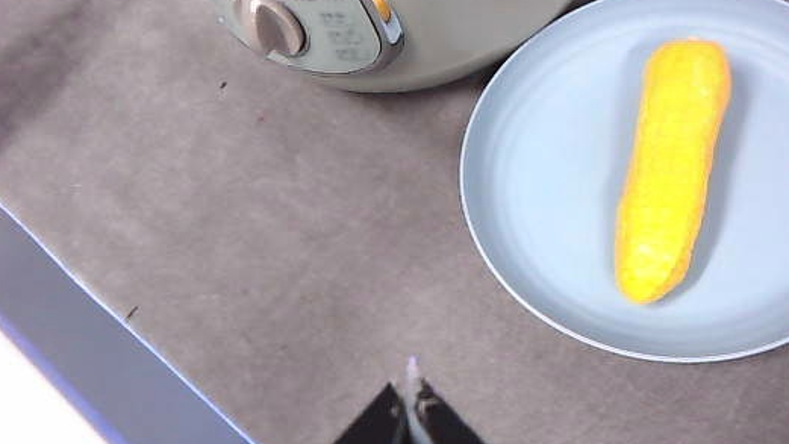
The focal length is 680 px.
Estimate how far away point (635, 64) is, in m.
0.369
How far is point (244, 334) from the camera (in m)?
0.378
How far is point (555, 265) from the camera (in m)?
0.342
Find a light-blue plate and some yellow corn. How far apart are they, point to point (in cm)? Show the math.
Light-blue plate: at (788, 246), depth ≈ 31.6 cm
Yellow corn: at (688, 71), depth ≈ 32.0 cm
Offset in the image plane ≈ 9.3 cm
Depth offset = 32.0 − 31.6 = 0.4 cm
Straight-line distance = √(offset in the image plane² + depth offset²) = √(9.3² + 0.4²) = 9.3 cm
